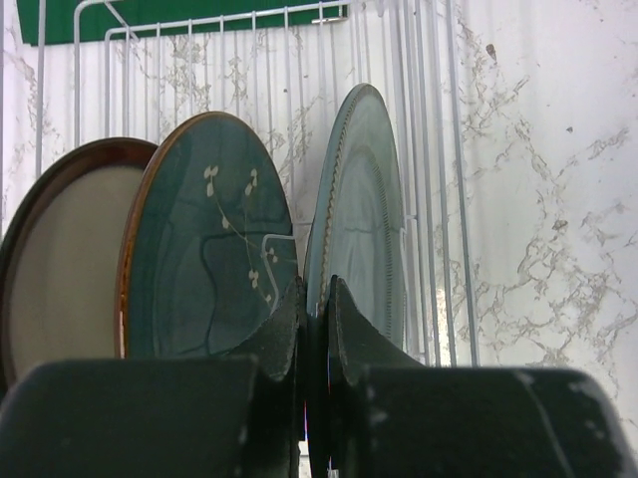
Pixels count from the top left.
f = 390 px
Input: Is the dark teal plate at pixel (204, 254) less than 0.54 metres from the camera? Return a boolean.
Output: true
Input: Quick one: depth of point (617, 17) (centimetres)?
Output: 33.0 centimetres
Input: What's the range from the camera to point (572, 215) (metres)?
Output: 0.324 metres
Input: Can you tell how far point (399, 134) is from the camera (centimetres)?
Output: 34.4 centimetres
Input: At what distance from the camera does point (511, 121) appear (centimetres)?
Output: 33.4 centimetres
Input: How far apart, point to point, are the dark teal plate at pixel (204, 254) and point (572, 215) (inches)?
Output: 11.6 inches
